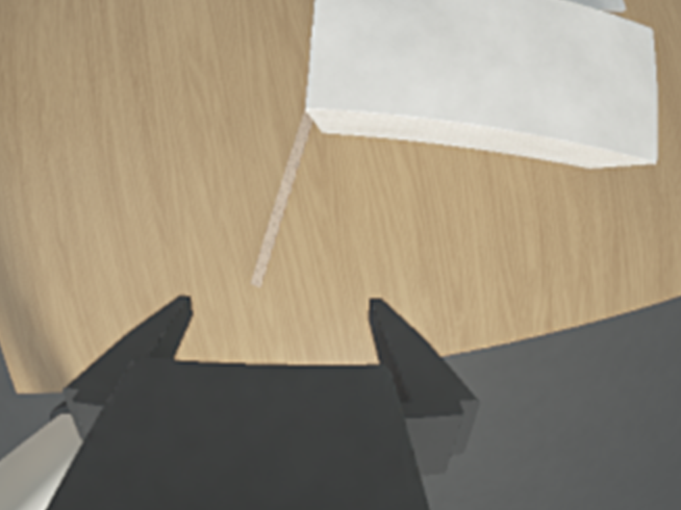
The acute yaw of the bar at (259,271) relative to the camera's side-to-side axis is 71°.
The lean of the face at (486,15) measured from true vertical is 90°.
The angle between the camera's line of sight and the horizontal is 81°.
